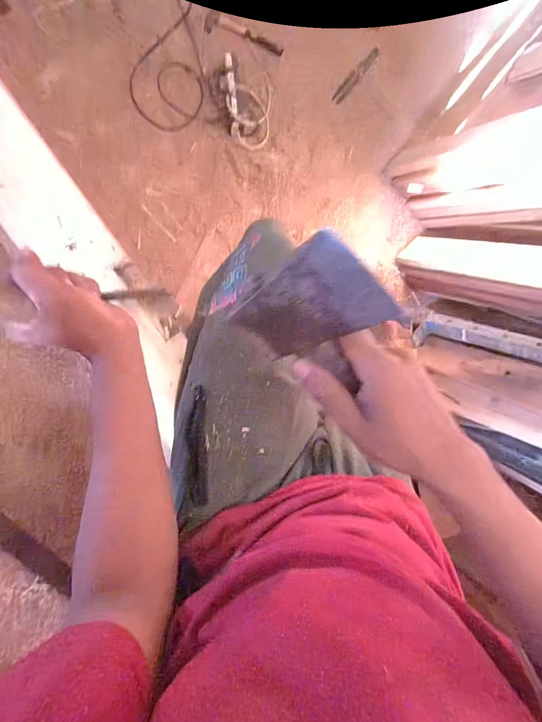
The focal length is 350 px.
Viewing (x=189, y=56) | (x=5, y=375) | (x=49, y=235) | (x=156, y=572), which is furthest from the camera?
(x=189, y=56)

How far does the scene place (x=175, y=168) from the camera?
3.991ft

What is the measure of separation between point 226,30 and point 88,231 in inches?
48.60

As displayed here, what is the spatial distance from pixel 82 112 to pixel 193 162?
407 millimetres

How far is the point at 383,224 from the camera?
1328 mm

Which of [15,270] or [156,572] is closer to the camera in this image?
[15,270]

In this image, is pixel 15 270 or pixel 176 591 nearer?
pixel 15 270

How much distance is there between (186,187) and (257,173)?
0.838 feet

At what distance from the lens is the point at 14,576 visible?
53.5cm

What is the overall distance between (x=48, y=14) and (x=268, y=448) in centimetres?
163.8

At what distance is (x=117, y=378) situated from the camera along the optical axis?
1.082ft

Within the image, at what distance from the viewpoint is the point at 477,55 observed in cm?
138.2

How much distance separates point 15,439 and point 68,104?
3.751 feet

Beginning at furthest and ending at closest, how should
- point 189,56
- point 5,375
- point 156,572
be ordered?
point 189,56
point 5,375
point 156,572

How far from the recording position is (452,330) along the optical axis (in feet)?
3.378

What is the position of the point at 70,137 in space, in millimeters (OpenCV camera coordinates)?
(-672, -750, 1165)

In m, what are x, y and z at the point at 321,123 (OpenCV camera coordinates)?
(0.188, -0.880, 1.286)

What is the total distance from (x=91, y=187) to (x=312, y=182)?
2.505 feet

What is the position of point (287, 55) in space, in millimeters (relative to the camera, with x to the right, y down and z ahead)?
(60, -1104, 1257)

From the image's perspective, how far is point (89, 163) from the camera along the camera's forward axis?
3.842ft

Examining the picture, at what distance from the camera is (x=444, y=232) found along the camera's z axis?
1251 mm

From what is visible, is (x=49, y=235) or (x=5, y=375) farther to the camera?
(x=5, y=375)

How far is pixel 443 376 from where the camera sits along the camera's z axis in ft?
3.739
